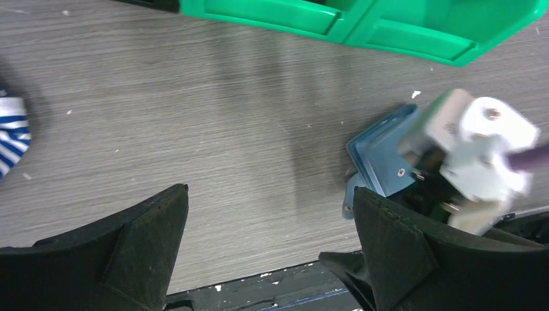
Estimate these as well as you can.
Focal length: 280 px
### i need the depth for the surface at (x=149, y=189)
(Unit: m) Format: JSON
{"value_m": 0.261}

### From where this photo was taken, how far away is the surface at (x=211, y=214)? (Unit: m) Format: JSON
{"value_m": 0.286}

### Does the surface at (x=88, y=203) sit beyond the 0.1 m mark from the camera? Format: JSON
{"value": true}

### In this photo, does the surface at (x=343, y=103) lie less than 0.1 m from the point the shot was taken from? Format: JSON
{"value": false}

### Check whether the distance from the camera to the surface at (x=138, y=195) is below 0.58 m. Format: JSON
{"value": true}

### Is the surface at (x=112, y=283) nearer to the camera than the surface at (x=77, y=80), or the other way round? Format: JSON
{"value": "surface at (x=112, y=283)"}

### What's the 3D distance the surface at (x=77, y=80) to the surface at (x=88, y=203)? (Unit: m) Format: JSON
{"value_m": 0.111}

